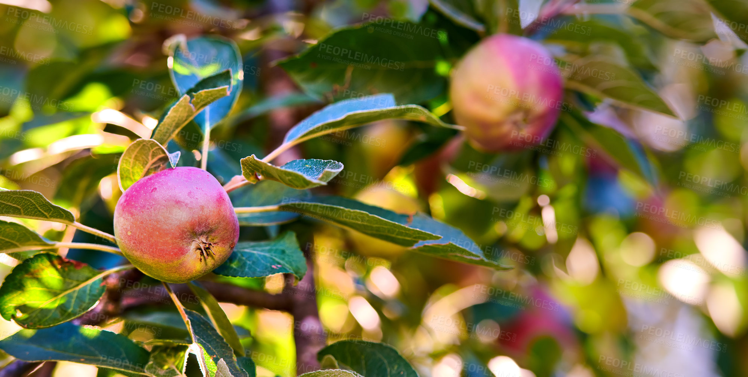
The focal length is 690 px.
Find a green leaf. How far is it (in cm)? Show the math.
Location: (358, 116)
Opposite edges: (289, 129), (449, 125)
Size in the image = sqrt((449 - 289)^2 + (129 - 125)^2) = 160 px
Physical size: about 9.2 cm
Depth = focal length * physical size / size in the image = 690 * 9.2 / 160 = 39.7 cm
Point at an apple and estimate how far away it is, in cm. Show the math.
Location: (176, 223)
Opposite edges: (114, 223), (237, 225)
Size in the image = sqrt((237 - 114)^2 + (225 - 223)^2) = 123 px
Physical size: about 6.2 cm
Depth = focal length * physical size / size in the image = 690 * 6.2 / 123 = 34.8 cm
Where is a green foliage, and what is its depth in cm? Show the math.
Location: (292, 172)
Opposite edges: (242, 170), (339, 172)
Size in the image = sqrt((339 - 242)^2 + (172 - 170)^2) = 97 px
Physical size: about 4.8 cm
Depth = focal length * physical size / size in the image = 690 * 4.8 / 97 = 34.1 cm
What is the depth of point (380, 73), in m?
0.53
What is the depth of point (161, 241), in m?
0.34
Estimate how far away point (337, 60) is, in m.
0.51
